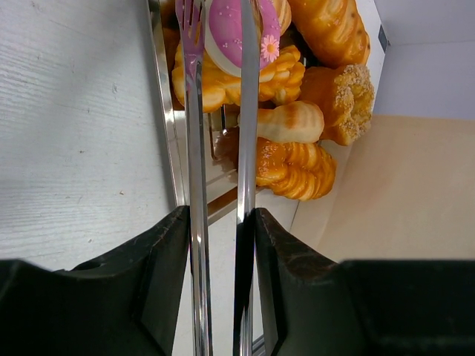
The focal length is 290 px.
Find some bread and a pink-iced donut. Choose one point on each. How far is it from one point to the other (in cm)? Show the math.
Bread: at (342, 90), depth ~ 37.6 cm
Pink-iced donut: at (223, 38), depth ~ 21.8 cm
Difference across the image ~ 15.0 cm
Depth difference = 37.6 - 21.8 = 15.8 cm
Total distance = sqrt(difference across the image**2 + depth difference**2) = sqrt(15.0**2 + 15.8**2) = 21.8 cm
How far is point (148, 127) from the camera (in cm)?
24.4
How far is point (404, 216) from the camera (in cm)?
44.4
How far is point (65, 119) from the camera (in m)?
0.192
